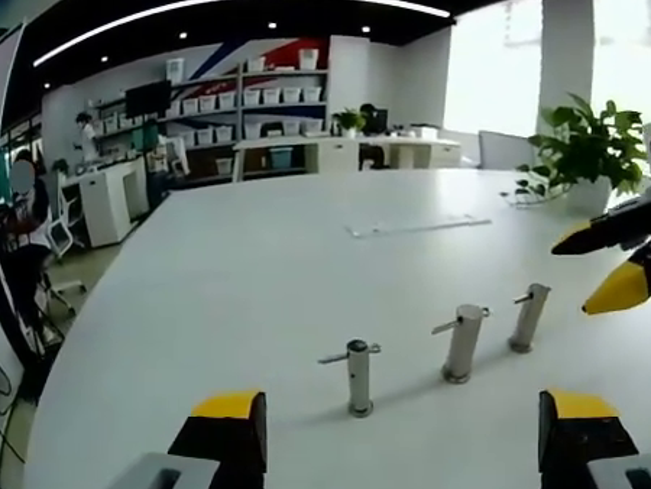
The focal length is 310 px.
How far does pixel (569, 171) lie from the point of view of this shot, in m? Tell me briefly. That's 0.62 meters.
Tell me the distance between the camera and pixel (394, 91). Use m. Tell me briefly. About 5.21 meters.
Give the depth of pixel (333, 62) relative to the camera. Use m. Tell me briefly. The depth is 4.81 meters.
Give the depth of pixel (269, 468) relative to the camera. Use m. Tell me briefly. Depth: 0.16 meters.
